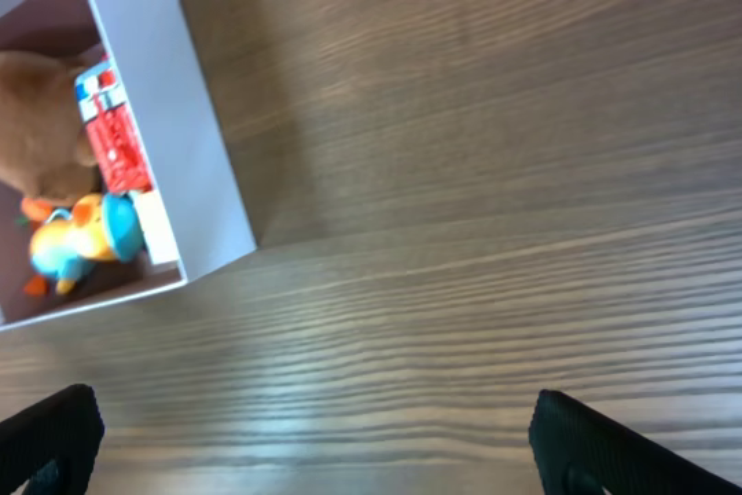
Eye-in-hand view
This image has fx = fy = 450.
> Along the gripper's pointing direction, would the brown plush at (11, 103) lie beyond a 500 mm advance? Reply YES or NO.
NO
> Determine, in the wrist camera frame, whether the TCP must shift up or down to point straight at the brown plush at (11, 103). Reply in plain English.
Judging by the wrist camera, the tool tip reaches alignment with the brown plush at (11, 103) by moving up.
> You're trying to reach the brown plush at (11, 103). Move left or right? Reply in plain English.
To center on the brown plush at (11, 103), the arm must translate left.
